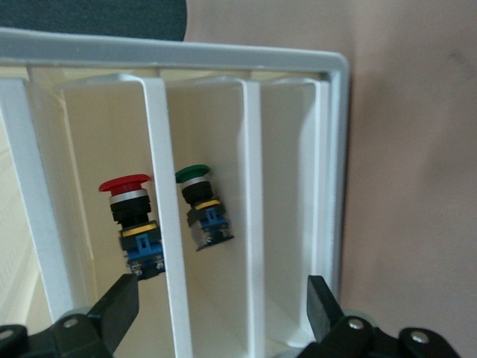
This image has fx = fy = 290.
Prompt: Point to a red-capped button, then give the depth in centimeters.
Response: x=129, y=216, 22.7 centimetres

